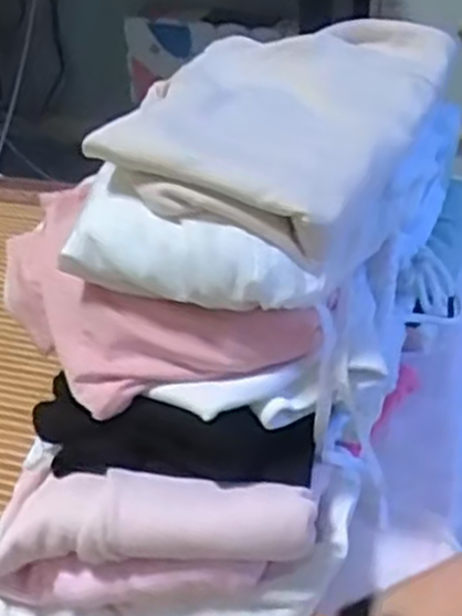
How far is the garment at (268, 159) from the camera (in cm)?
57.9
